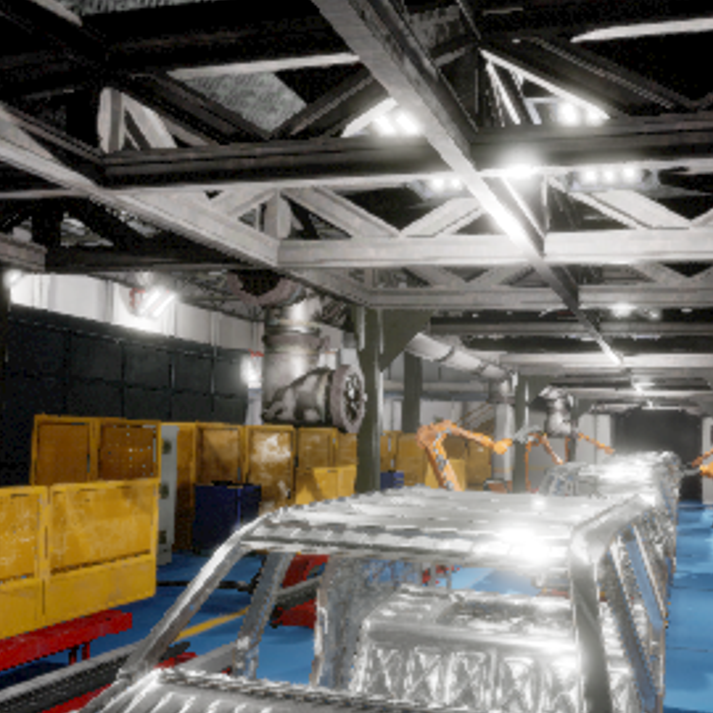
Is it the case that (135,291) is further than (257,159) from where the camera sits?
Yes

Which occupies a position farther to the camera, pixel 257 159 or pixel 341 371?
pixel 341 371

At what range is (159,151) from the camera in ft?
14.8

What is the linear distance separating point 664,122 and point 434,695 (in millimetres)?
3232

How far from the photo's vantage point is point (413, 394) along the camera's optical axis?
80.1ft

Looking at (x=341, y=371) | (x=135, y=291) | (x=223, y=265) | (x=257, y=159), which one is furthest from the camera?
(x=135, y=291)

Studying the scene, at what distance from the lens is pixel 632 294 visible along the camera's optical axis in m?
7.43

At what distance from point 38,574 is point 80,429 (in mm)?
2886

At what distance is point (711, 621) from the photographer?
9.91 m

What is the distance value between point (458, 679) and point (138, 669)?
92.7 inches

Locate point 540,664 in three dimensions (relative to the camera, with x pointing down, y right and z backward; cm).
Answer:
(173, 104, -455)

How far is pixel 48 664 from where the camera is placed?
7.76 m

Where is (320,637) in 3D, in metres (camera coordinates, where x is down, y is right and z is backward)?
(1.55, -0.18, -4.59)

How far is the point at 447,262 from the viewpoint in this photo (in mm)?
5971

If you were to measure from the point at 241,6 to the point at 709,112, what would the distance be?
7.35 ft

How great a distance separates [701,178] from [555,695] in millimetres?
3985

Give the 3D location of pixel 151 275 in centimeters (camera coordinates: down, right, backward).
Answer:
(-345, -888, -3896)

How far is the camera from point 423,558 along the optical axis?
9.77 feet

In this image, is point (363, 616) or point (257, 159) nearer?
point (257, 159)

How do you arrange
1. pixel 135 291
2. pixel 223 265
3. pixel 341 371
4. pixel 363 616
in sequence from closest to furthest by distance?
pixel 363 616
pixel 223 265
pixel 341 371
pixel 135 291

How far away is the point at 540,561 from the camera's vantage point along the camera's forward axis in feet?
9.29

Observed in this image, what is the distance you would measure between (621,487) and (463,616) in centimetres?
1278

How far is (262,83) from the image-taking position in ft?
16.8
